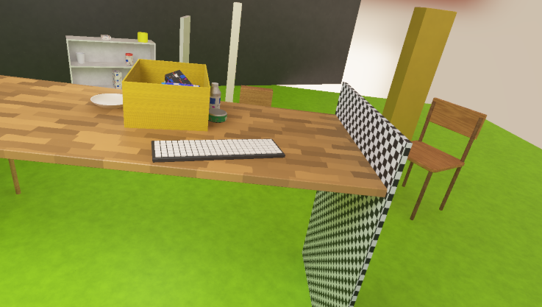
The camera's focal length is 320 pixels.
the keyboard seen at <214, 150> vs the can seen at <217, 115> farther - the can
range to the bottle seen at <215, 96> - 1.38 m
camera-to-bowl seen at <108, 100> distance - 1.35 m
